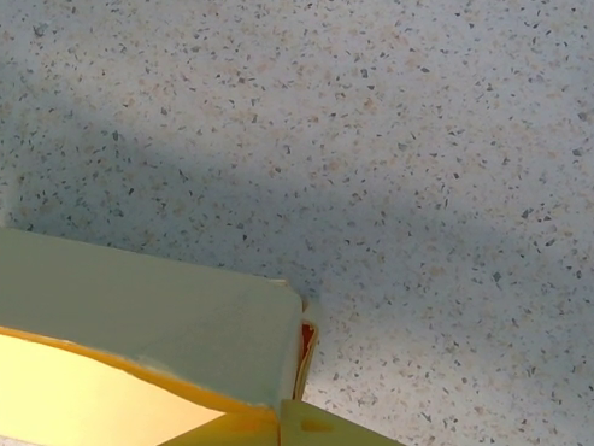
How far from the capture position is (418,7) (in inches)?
9.28

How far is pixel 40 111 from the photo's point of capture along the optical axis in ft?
0.764

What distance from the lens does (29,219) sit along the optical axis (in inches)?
8.77

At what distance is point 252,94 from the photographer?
0.231m

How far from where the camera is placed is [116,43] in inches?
9.38

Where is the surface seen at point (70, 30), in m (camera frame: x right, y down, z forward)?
(-0.116, -0.099, 0.240)

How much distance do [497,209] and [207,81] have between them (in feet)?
0.487

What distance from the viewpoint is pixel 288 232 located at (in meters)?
0.218

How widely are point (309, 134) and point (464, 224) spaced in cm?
8.2

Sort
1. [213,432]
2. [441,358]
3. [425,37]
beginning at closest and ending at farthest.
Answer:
[213,432]
[441,358]
[425,37]

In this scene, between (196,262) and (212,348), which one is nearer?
(212,348)

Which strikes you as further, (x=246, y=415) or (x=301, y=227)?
(x=301, y=227)

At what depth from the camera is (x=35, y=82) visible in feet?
0.774

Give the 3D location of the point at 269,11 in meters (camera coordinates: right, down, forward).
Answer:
(-0.014, -0.104, 0.238)

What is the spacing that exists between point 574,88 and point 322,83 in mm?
116

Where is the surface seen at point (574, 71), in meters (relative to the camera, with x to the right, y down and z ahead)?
(0.128, -0.070, 0.227)

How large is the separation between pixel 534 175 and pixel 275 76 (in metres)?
0.128

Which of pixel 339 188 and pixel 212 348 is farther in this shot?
pixel 339 188

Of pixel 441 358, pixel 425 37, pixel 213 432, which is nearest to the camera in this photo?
pixel 213 432

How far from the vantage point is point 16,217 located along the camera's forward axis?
223 mm

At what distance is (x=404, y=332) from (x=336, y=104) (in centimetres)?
11.0

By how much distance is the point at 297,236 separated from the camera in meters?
0.217

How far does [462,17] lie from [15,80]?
0.224 metres
